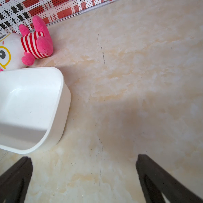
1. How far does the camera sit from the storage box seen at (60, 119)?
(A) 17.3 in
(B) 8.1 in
B
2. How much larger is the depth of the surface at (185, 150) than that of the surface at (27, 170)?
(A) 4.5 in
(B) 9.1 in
A
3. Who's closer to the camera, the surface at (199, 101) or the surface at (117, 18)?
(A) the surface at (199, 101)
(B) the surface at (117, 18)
A
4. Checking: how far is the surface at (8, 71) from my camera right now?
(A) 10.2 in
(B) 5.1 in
A
